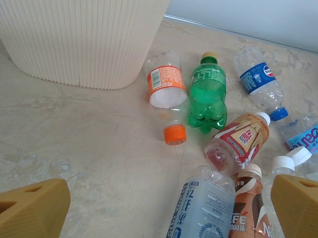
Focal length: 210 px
After going 15 centimeters forward, am I still short of the green bottle at column 208, row 91? (Y/N)
Y

Is the green bottle at column 208, row 91 left or right of the gripper, and by how much?
6.4 centimeters right to line up with the green bottle at column 208, row 91.

